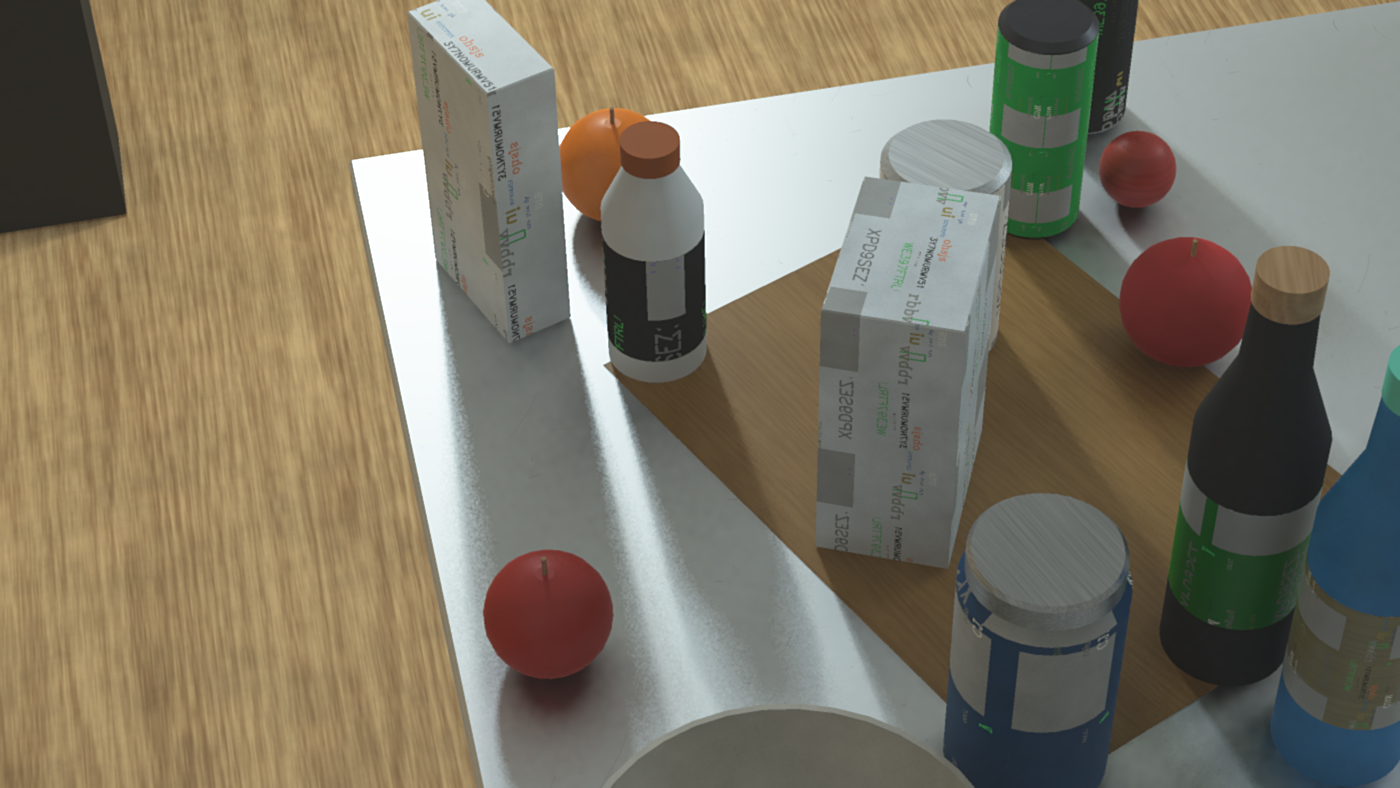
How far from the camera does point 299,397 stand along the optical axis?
2.47m

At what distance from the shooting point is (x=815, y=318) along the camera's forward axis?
1394mm

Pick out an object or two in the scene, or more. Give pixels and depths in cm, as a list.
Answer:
- ball [1137,169]: 142.7 cm
- can [1044,109]: 137.1 cm

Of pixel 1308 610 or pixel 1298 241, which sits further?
pixel 1298 241

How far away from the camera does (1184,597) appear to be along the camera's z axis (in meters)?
1.19

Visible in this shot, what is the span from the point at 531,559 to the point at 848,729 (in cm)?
17.2

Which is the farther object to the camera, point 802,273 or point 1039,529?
point 802,273

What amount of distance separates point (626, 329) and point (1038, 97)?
25.0 cm

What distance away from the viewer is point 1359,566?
1.07 meters

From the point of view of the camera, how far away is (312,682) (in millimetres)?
2217

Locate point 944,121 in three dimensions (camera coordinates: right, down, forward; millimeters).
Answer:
(124, -139, 1319)

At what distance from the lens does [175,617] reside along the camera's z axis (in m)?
2.27

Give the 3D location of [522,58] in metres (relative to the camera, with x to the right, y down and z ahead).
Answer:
(-0.088, -0.167, 1.289)

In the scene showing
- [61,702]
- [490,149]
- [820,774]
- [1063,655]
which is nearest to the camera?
[1063,655]

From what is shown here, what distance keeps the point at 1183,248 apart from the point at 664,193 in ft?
0.89

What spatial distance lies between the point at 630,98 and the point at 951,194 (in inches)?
63.21

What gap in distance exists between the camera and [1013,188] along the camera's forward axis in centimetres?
141.3

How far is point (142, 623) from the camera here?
2.27 metres
